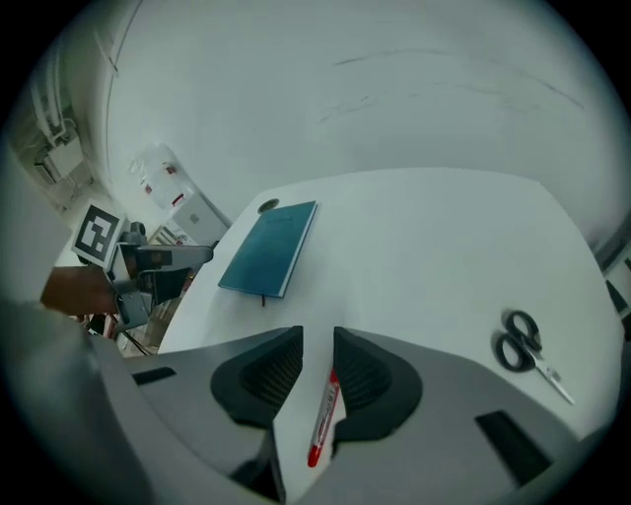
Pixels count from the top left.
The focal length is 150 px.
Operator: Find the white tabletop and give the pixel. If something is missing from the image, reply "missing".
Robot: 423,247
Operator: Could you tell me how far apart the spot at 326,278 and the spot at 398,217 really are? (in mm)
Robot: 158 millimeters
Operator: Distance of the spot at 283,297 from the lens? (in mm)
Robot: 200 millimeters
